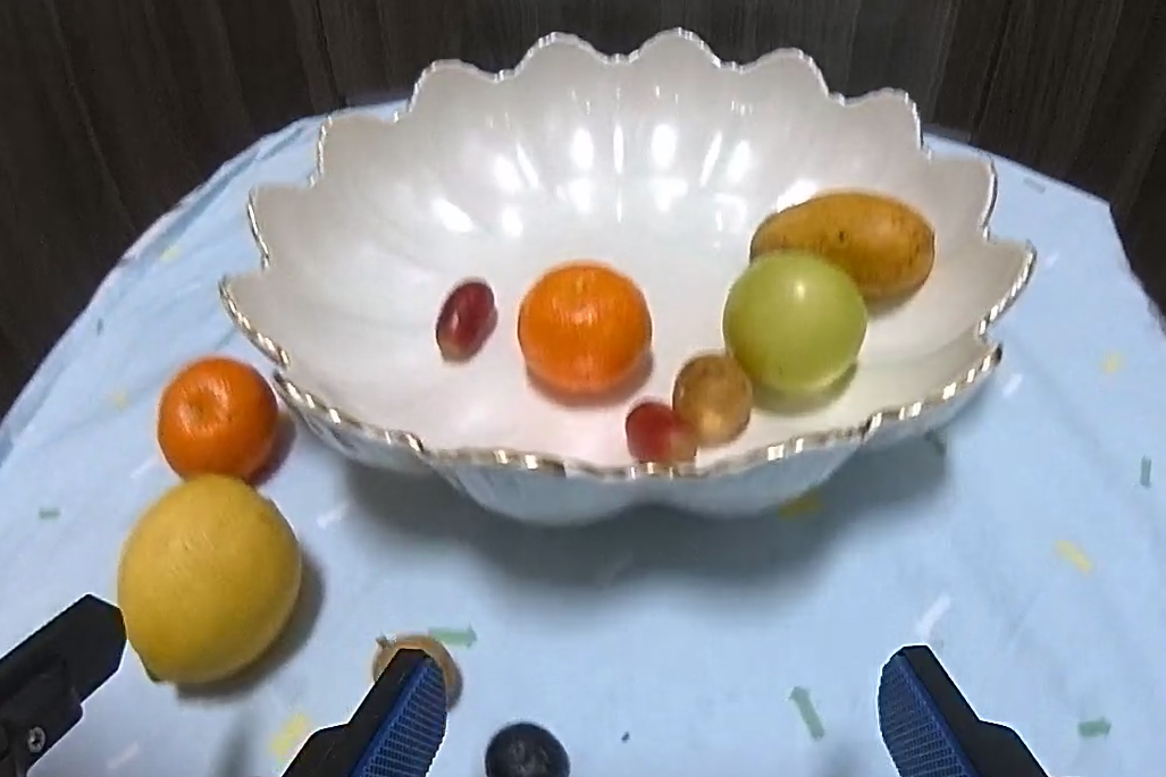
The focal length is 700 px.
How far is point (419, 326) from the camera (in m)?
0.263
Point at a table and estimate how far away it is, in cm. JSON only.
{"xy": [1152, 520], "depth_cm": 21.2}
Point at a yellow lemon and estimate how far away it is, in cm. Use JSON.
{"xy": [208, 579], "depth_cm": 15.3}
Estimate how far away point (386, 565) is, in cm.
20.6
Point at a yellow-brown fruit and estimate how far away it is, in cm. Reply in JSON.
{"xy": [844, 241], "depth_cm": 24.2}
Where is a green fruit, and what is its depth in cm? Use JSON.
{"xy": [795, 321], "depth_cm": 21.4}
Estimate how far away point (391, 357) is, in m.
0.246
